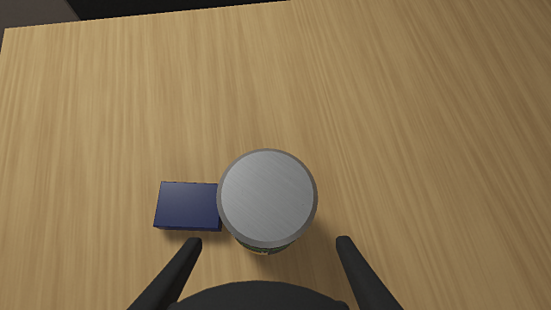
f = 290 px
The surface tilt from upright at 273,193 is 90°.
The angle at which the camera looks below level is 68°.
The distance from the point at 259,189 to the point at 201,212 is 0.104 m.
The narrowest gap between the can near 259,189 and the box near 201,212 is 0.008 m.
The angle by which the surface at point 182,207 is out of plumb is 90°.
